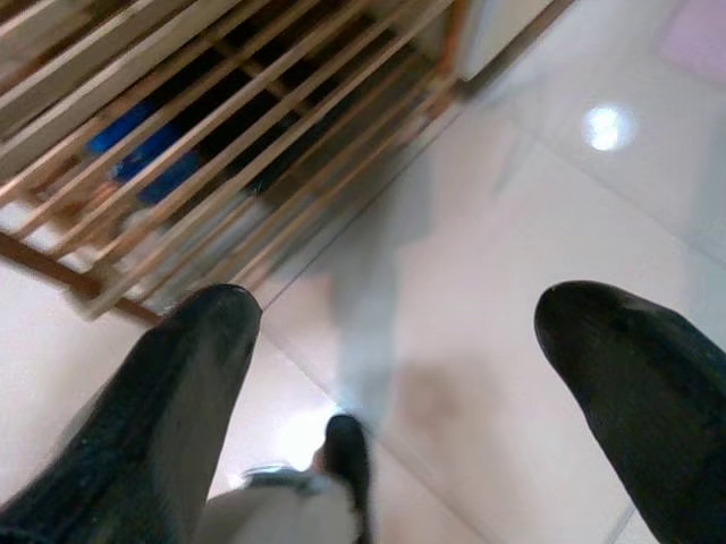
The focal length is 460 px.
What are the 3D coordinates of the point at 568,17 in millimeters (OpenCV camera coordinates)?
(373, -454, 815)

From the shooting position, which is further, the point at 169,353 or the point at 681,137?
the point at 681,137

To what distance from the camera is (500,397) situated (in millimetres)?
612

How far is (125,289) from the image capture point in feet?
1.359

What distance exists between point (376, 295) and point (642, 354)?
23.34 inches

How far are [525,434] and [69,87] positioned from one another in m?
0.605

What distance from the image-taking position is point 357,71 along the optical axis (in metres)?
0.479

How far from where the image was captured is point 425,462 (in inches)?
23.24

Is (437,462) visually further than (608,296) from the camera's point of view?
Yes

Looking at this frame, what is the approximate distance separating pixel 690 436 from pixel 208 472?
0.248ft

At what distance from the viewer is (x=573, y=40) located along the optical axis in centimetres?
80.3

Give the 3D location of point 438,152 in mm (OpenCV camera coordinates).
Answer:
(122, -187, 733)

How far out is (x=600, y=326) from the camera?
79 millimetres

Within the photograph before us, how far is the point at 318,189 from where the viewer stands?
2.250ft

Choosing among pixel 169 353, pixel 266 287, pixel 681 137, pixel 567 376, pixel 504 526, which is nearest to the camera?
pixel 169 353

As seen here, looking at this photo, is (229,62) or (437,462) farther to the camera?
(437,462)

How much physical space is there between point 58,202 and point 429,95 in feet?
1.824

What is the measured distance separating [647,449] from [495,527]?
0.588 m

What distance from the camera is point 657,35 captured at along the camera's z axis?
81.5 centimetres

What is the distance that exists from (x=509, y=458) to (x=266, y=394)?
1.098ft

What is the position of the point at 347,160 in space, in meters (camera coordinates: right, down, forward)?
(-0.023, -0.164, 0.692)

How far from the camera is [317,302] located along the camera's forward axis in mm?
658

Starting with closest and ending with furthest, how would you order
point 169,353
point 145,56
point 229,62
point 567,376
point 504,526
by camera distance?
point 169,353 < point 567,376 < point 145,56 < point 229,62 < point 504,526
